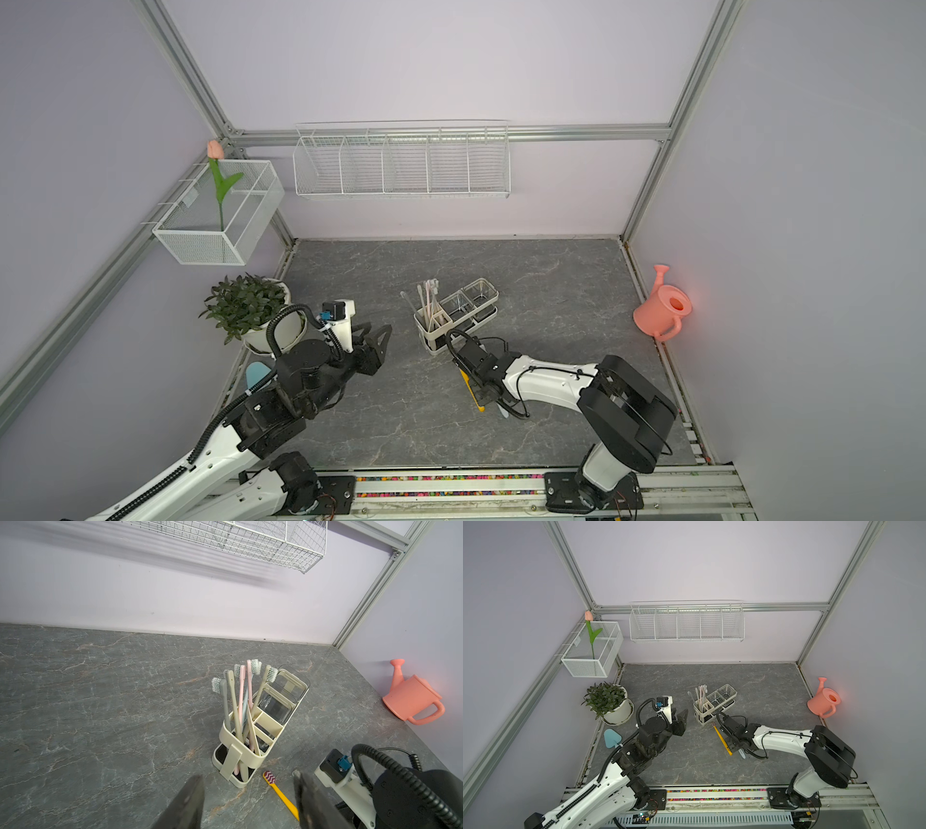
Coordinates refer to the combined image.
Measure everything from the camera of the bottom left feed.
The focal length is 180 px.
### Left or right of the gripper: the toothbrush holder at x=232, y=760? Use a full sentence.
The lateral correction needed for the toothbrush holder at x=232, y=760 is to the left.

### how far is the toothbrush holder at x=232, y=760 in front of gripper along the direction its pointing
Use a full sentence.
The forward distance from the fingertips along the approach axis to the toothbrush holder at x=232, y=760 is 14.1 cm.

